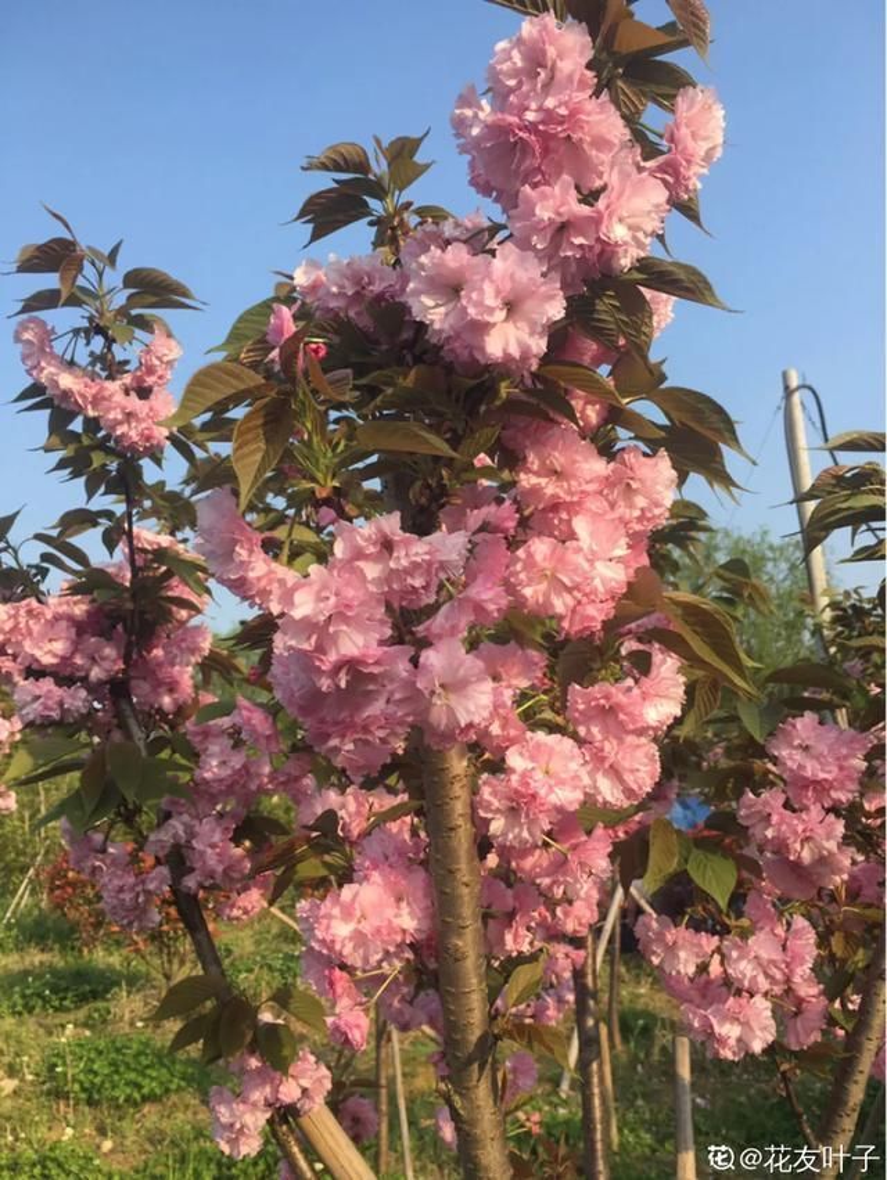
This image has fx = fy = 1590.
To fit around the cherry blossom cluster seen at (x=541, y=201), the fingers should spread 0.7 ft.
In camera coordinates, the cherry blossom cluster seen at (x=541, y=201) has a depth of 4.0 ft.
